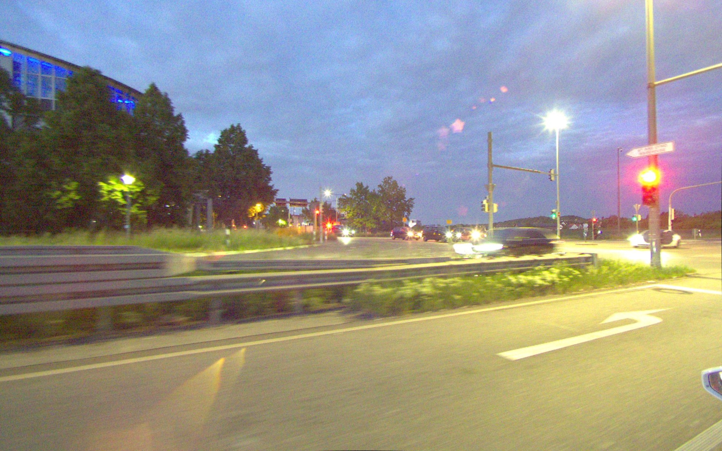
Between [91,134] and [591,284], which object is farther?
[91,134]

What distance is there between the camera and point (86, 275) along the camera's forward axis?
14.6 feet

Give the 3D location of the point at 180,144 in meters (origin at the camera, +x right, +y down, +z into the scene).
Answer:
(-15.06, -6.63, 30.47)

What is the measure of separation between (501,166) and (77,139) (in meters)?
28.2

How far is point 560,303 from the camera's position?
737 centimetres

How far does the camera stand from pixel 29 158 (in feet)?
70.5

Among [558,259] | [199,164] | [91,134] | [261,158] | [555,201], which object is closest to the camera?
[558,259]

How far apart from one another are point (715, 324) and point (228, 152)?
42.9 m

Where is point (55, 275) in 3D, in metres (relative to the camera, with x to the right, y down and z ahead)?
(-3.58, 0.53, 4.29)

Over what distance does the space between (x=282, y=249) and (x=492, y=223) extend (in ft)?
49.3

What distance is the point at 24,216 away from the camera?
22.1m

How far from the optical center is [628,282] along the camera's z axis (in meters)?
10.4

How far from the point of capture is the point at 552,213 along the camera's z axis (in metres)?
35.8

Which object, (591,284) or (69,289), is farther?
(591,284)

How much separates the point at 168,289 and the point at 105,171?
22957mm

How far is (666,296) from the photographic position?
330 inches

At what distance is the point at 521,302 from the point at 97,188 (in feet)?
82.5

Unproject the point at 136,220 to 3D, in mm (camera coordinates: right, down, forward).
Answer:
(-15102, -520, 24615)

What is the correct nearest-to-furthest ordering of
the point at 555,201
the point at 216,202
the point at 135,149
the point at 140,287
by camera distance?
1. the point at 140,287
2. the point at 135,149
3. the point at 555,201
4. the point at 216,202

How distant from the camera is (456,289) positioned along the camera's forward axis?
731 centimetres

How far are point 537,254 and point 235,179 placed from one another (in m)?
36.9

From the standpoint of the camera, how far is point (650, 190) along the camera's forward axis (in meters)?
12.5
